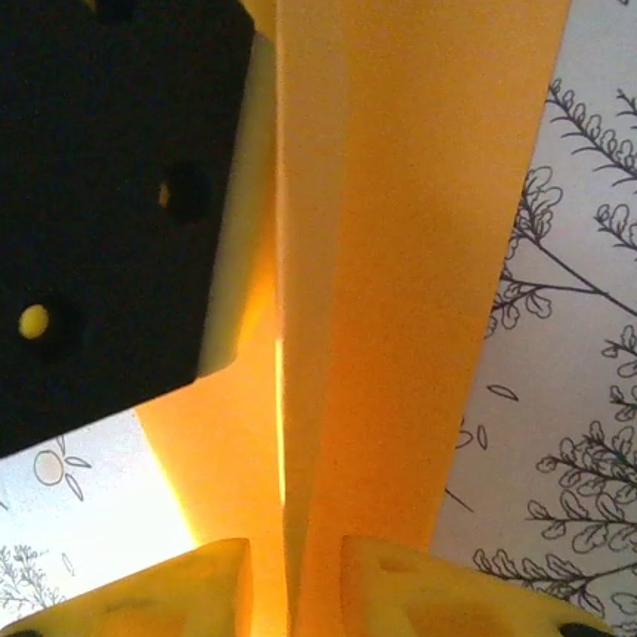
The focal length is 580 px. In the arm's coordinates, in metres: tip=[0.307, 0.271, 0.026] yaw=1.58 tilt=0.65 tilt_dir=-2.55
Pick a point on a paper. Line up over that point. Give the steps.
Paper: pixel (605, 478)
Where the gripper would land: (311, 554)
Gap right in the image: about 0.046 m
Gap up in the image: about 0.014 m
Image right, in the arm's axes = (cos(yaw), sin(yaw)) = (cos(1.58), sin(1.58)) = (-0.009, 1.000)
Image up, in the arm's axes = (-sin(yaw), cos(yaw)) = (-1.000, -0.009)
Move = gap right * image right + gap up * image up = 0.046 * (-0.009, 1.000) + 0.014 * (-1.000, -0.009) = (-0.014, 0.046) m
Target = tip + move = (0.307, 0.271) + (-0.014, 0.046) = (0.293, 0.317) m
Distance to move = sqrt((-0.014)^2 + 0.046^2) = 0.048 m
Lined up already (within 0.02 m)? 0.048 >= 0.02, so no
